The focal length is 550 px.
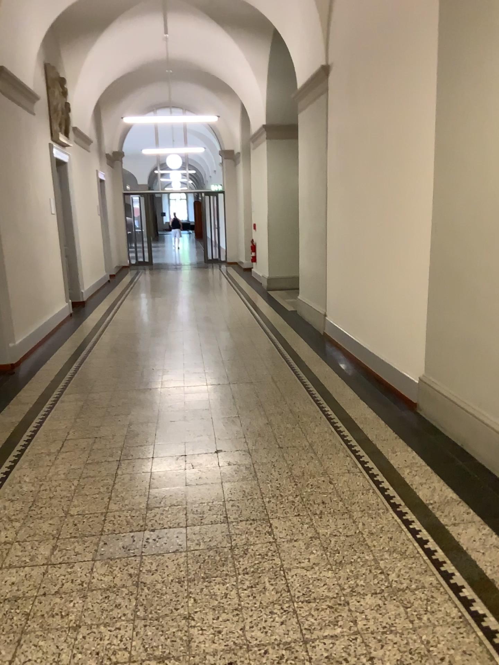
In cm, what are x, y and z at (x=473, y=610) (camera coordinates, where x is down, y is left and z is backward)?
(104, -82, -205)

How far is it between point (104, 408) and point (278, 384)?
4.84 ft

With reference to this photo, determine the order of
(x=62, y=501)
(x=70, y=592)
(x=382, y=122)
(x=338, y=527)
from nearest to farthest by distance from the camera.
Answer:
1. (x=70, y=592)
2. (x=338, y=527)
3. (x=62, y=501)
4. (x=382, y=122)

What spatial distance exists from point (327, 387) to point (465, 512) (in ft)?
6.84

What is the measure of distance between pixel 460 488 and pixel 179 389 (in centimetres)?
248

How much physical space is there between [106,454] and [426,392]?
2.24 m

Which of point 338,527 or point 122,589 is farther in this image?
point 338,527

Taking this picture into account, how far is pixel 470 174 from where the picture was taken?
10.6 feet

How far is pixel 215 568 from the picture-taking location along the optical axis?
2.33 meters

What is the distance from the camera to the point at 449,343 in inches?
144

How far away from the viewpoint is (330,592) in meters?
2.16

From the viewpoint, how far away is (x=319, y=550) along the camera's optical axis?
7.98 ft

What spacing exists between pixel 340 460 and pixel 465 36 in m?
2.58

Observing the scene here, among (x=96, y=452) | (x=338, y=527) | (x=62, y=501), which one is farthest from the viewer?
(x=96, y=452)

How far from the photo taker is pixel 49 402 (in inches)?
175

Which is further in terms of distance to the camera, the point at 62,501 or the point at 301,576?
the point at 62,501

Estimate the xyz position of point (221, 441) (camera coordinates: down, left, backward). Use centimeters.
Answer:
(73, 19, -362)

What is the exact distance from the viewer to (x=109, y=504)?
2865mm

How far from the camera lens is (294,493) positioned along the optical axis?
2.93m

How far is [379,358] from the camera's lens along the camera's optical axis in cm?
489

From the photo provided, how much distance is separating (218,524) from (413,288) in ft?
7.75

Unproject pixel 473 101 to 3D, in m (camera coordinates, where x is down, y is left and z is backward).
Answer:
(-1.30, -1.26, -3.13)
